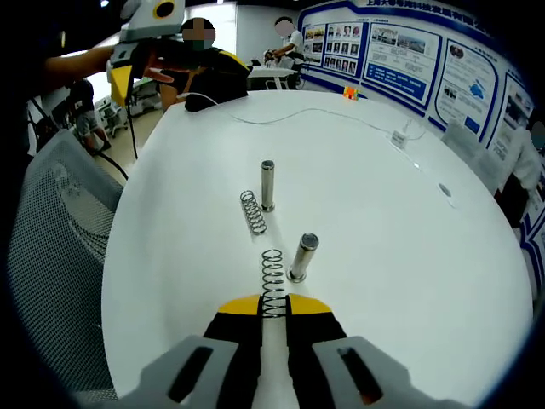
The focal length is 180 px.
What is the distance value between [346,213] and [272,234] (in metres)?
0.090

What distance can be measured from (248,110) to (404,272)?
48.4 centimetres

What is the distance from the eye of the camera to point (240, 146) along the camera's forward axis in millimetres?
286

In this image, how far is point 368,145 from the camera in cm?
33.1

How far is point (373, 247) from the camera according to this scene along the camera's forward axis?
0.552ft

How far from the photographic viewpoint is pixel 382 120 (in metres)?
0.499

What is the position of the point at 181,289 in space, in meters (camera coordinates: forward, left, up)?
(0.130, 0.081, -0.068)

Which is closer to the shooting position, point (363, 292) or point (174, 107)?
point (363, 292)

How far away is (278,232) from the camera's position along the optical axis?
0.582 ft

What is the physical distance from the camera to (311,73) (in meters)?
3.064

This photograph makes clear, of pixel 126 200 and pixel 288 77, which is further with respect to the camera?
pixel 288 77

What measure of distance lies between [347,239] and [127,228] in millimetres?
256

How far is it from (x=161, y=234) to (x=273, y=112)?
0.392m

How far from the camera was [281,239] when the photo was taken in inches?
6.78

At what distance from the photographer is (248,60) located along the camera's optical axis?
311.7cm

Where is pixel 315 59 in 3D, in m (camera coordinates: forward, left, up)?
(2.713, -0.843, 3.198)
